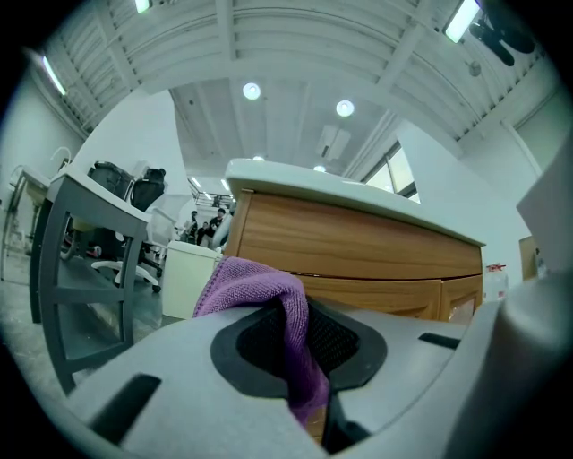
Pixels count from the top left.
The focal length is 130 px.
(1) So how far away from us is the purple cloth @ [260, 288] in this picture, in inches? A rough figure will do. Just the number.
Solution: 3
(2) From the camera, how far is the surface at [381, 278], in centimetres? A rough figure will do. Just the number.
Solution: 12
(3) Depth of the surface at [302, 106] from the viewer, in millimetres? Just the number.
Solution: 3422
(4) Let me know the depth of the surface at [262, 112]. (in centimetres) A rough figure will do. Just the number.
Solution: 374
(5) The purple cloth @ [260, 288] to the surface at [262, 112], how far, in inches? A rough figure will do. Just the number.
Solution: 217
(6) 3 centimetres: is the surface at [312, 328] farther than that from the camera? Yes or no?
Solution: yes
